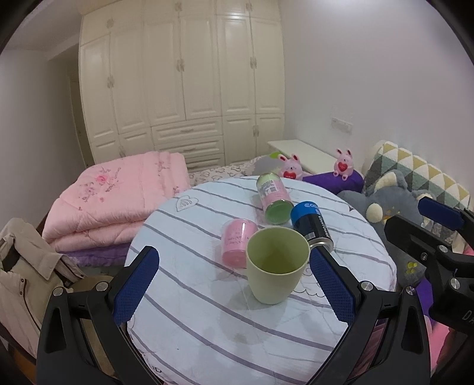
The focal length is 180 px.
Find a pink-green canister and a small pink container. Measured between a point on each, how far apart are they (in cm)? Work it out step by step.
Pink-green canister: pixel (272, 197), depth ≈ 37.8 cm
Small pink container: pixel (237, 242), depth ≈ 28.5 cm
Offset in the image plane ≈ 10.5 cm
Depth offset = 37.8 - 28.5 = 9.3 cm
Total distance = sqrt(offset in the image plane^2 + depth offset^2) = sqrt(10.5^2 + 9.3^2) = 14.0 cm
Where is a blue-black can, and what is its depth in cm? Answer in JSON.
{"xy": [312, 225], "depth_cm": 29.6}
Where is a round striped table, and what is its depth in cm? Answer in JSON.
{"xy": [192, 311], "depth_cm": 22.7}
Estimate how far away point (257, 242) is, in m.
0.23
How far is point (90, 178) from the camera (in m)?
1.01
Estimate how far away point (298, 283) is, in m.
0.26
